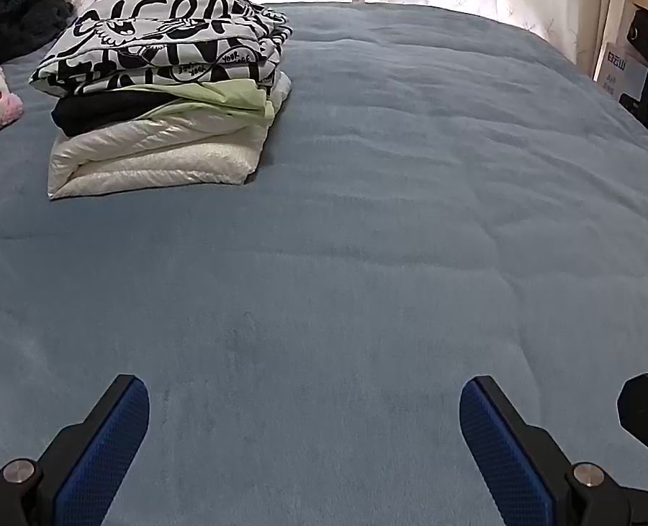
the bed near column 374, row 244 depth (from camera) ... 432 millimetres
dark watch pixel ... not in frame
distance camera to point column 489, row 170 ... 546 millimetres
